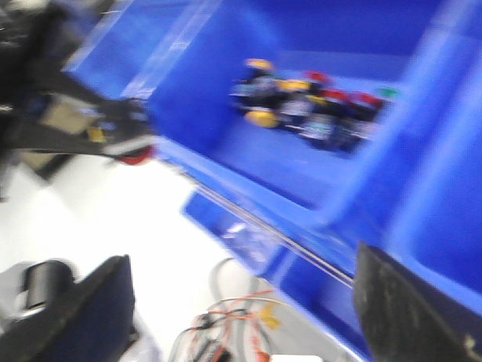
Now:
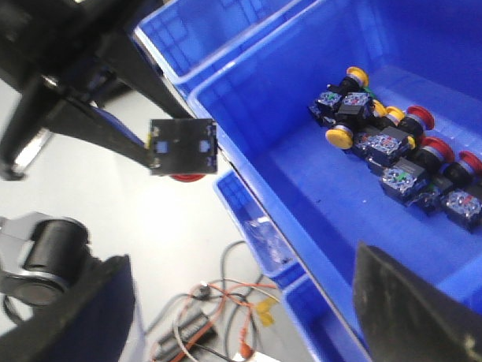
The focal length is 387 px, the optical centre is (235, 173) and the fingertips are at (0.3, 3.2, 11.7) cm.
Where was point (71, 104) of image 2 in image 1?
[27, 122]
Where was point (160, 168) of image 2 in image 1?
[110, 140]
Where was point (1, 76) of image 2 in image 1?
out of view
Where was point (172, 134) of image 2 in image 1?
[114, 113]
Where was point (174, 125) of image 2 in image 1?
[113, 106]
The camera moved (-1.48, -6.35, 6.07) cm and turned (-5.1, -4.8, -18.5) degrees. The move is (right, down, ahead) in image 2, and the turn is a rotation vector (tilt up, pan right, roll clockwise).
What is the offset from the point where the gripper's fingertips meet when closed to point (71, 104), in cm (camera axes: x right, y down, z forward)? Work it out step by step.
In image 1: (27, 122)
Lens distortion: small
Without the rotation = (27, 122) rotated by (5.1, 4.8, 18.5) degrees = (94, 32)
Shift in y = 32 - 104 = -72 px
Pixels from centre = 32 - 173 = -141 px
Depth = (focal length * move down - pixels from centre * move ahead) / shift = (387 * (-6.35) - (-141) * 6.07) / (-72) = (-2457.45 - (-855.87)) / (-72) = -1601.58 / (-72) = 22.2 cm
Right of the camera = (x - centre x) * depth / focal length = (71 - 235) * 22.2 / 387 = -9.4 cm
Down from the camera = (y - centre y) * depth / focal length = (104 - 173) * 22.2 / 387 = -4.0 cm
Offset = (right, down, depth) - fingertips = (-9.4, -4.0, 22.2) - (0.3, 3.2, 11.7) = (-9.7, -7.2, 10.5) cm
Between the fingers? no
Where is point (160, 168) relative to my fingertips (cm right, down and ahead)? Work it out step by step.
In image 1: (110, 140)
Lens distortion: small
Without the rotation = (110, 140) rotated by (5.1, 4.8, 18.5) degrees = (165, 74)
Shift in y = 74 - 168 = -94 px
Pixels from centre = 74 - 173 = -99 px
Depth = (focal length * move down - pixels from centre * move ahead) / shift = (387 * (-6.35) - (-99) * 6.07) / (-94) = (-2457.45 - (-600.93)) / (-94) = -1856.52 / (-94) = 19.8 cm
Right of the camera = (x - centre x) * depth / focal length = (160 - 235) * 19.8 / 387 = -3.8 cm
Down from the camera = (y - centre y) * depth / focal length = (168 - 173) * 19.8 / 387 = -0.3 cm
Offset = (right, down, depth) - fingertips = (-3.8, -0.3, 19.8) - (0.3, 3.2, 11.7) = (-4.1, -3.5, 8.1) cm
Between the fingers? no
